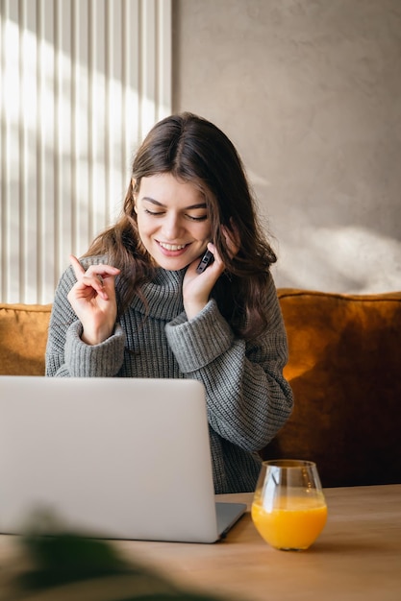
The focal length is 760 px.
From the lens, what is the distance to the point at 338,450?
6.67 ft

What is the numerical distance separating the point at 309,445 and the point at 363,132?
1469 millimetres

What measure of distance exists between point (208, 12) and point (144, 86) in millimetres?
369

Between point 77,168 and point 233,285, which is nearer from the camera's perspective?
point 233,285

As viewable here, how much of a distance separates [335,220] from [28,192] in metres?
1.16

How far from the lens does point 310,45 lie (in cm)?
291

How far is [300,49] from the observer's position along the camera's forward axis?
2.90 metres

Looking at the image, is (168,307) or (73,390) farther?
(168,307)

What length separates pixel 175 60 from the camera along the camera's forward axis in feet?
9.23

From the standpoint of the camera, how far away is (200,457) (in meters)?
0.86

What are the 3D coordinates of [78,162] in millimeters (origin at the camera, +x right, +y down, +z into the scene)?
(-436, -493, 2730)

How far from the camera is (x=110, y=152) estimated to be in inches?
109

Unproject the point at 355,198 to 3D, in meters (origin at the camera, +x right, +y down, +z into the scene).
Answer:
(0.61, -0.40, 2.99)

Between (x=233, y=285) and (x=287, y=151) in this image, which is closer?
(x=233, y=285)

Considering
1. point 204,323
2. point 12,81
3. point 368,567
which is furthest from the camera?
point 12,81

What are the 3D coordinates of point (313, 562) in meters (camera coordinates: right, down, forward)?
(0.12, 0.28, 0.83)

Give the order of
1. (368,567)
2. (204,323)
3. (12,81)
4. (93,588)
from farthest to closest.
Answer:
(12,81), (204,323), (368,567), (93,588)

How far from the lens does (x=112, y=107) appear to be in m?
2.75

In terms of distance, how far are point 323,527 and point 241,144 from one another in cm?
216

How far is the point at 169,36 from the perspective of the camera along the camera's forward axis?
109 inches

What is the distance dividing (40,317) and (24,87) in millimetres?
1071

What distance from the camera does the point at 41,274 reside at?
2.71 meters

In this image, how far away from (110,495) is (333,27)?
248 centimetres
